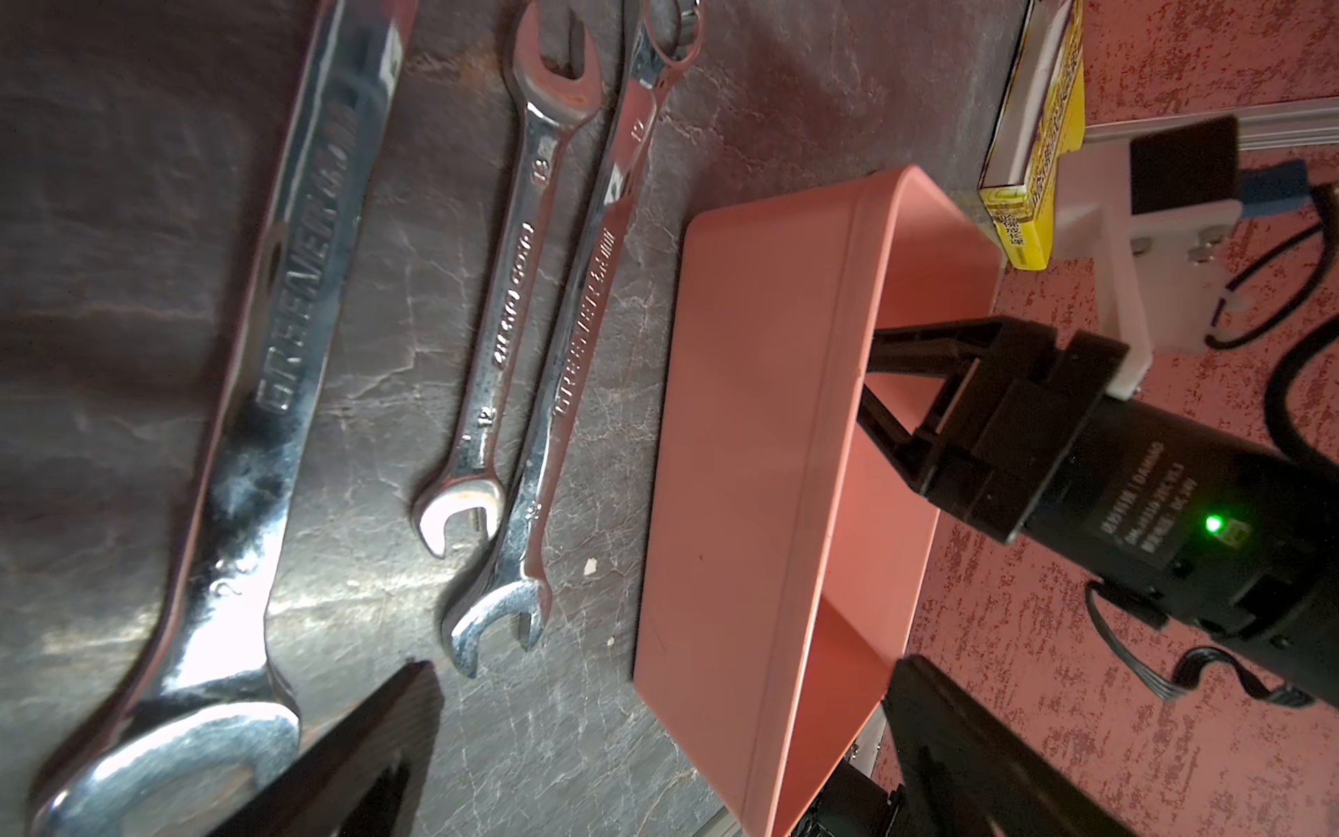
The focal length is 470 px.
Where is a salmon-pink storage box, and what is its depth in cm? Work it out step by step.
Pixel: (792, 533)
Opposite edges: (709, 782), (861, 179)
Apparent span = √((861 - 709)² + (782 - 179)²) = 622 px
True span ≈ 21.5 cm
Depth = focal length · true span / apparent span = 470 · 21.5 / 622 = 16.2 cm
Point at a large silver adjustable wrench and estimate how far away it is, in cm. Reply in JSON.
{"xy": [202, 710], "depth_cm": 11.0}
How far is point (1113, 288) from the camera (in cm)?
16.6
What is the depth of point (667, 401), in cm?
20.2
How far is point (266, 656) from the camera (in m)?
0.119
